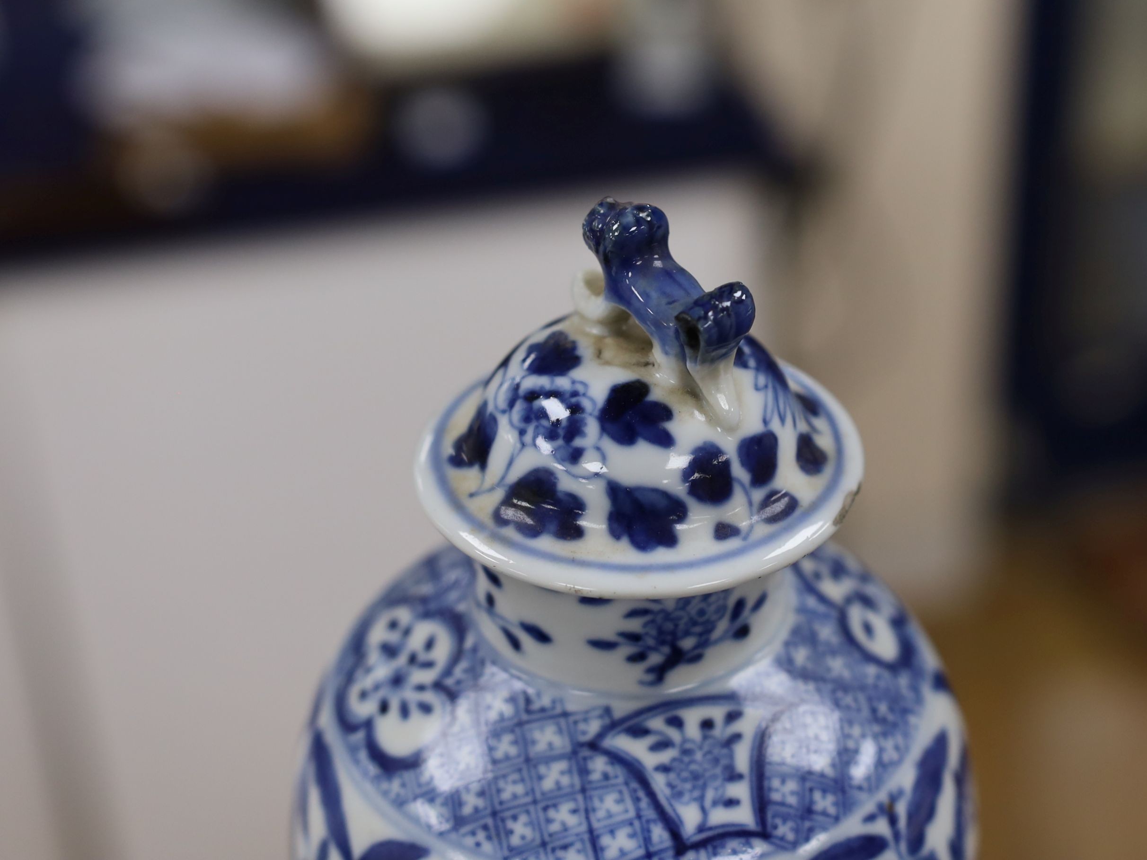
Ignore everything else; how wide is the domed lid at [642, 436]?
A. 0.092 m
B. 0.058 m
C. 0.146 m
A. 0.092 m
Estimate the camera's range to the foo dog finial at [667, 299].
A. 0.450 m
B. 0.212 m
A. 0.450 m
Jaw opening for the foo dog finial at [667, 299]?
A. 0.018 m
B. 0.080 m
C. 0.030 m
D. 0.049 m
C. 0.030 m
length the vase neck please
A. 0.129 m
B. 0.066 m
B. 0.066 m
